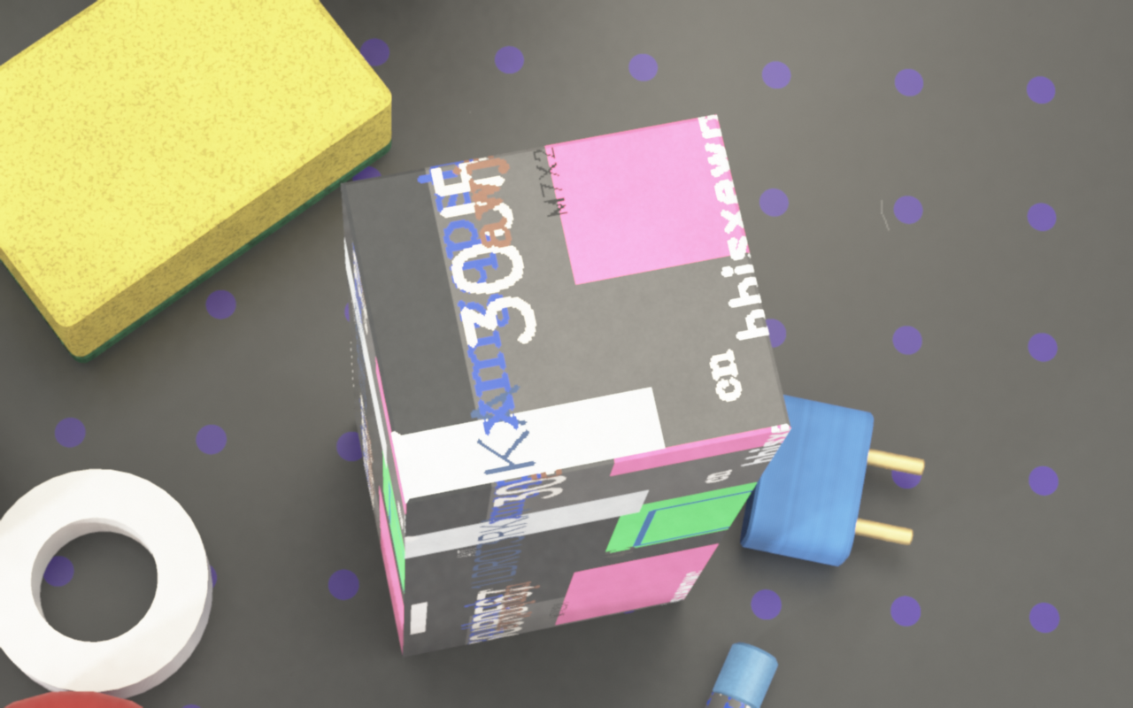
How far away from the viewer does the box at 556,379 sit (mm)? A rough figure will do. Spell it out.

Five hundred twenty-two millimetres.

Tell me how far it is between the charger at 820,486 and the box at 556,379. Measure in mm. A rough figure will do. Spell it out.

One hundred ninety-nine millimetres.

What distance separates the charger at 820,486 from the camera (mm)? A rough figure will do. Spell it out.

Seven hundred six millimetres.

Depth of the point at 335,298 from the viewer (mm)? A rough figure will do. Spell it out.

Seven hundred thirty-four millimetres.

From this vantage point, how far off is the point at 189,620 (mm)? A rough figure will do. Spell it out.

Six hundred ninety-one millimetres.

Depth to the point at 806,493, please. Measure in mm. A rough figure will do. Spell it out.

Seven hundred six millimetres.

